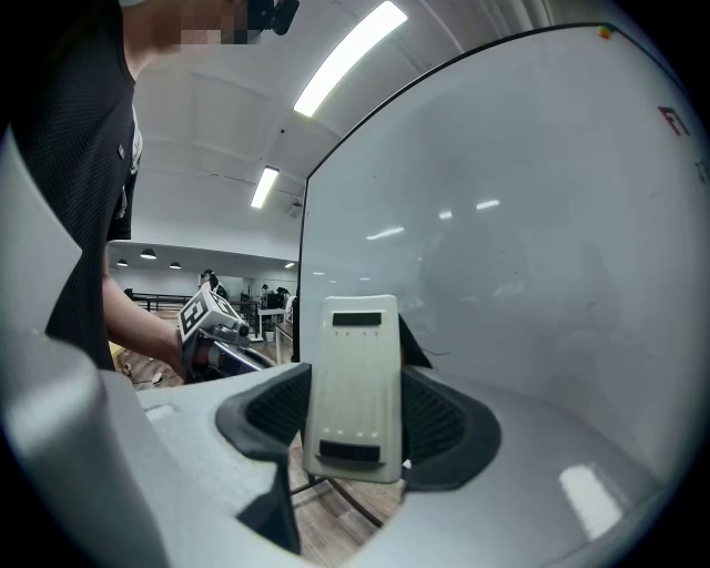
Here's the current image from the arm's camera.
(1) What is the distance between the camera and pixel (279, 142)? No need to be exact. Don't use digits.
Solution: Two hundred twenty-six centimetres.
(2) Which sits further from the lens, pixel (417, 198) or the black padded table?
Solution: No black padded table in view.
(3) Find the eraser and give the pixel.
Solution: (353, 383)
